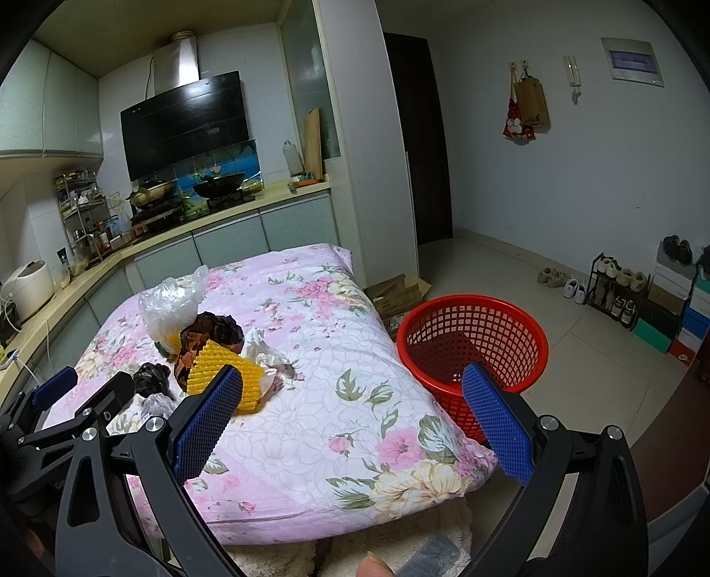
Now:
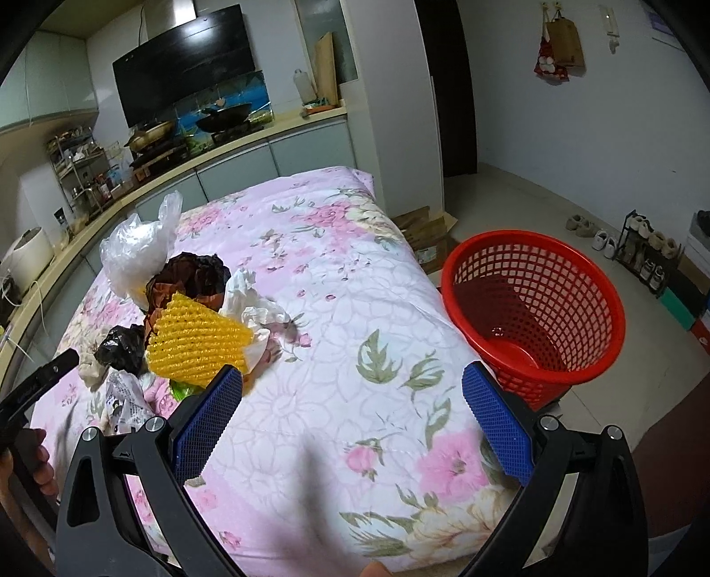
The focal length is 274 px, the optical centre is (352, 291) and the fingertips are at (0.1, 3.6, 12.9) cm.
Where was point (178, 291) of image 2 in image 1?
[210, 339]
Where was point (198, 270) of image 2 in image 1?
[216, 326]
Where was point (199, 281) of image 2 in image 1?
[217, 335]
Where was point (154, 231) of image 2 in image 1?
[190, 294]
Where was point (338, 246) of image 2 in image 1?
[322, 313]
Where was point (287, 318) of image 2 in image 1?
[288, 362]
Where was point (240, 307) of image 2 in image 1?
[255, 353]
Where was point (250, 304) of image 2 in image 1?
[261, 351]
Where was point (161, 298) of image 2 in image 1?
[193, 344]
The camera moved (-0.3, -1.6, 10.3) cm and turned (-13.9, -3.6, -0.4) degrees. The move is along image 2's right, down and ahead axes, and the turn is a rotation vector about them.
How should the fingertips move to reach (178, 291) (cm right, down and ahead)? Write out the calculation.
In image 1: (210, 339)
Lens distortion: too large to triangulate
Depth by eye ≈ 21.1 cm
Right of the camera ≈ -15.7 cm
Down from the camera ≈ 0.0 cm
From the fingertips = (right, down, depth) − fingertips = (-15.7, 0.0, 21.1) − (0.1, 3.6, 12.9) = (-15.8, -3.6, 8.2) cm
Would the fingertips close on that exact spot? no
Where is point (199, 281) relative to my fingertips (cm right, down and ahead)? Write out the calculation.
In image 1: (217, 335)
Lens distortion: noticeable, but triangulation still works here
Without the rotation = (217, 335) rotated by (13.9, 3.6, 0.4) degrees = (239, 267)
Parallax in x = 239 − 199 = 40 px
Pixels from centre = 239 − 352 = -113 px
Depth = (focal length × move right − pixels from centre × move ahead) / parallax = (274 × (-0.3) − (-113) × 10.3) / 40 = (-82.2 − (-1163.9)) / 40 = 1081.7 / 40 = 27.0 cm
Right of the camera ≈ -17.0 cm
Down from the camera ≈ -1.1 cm
From the fingertips = (right, down, depth) − fingertips = (-17.0, -1.1, 27.0) − (0.1, 3.6, 12.9) = (-17.1, -4.7, 14.1) cm
Would the fingertips close on that exact spot? no
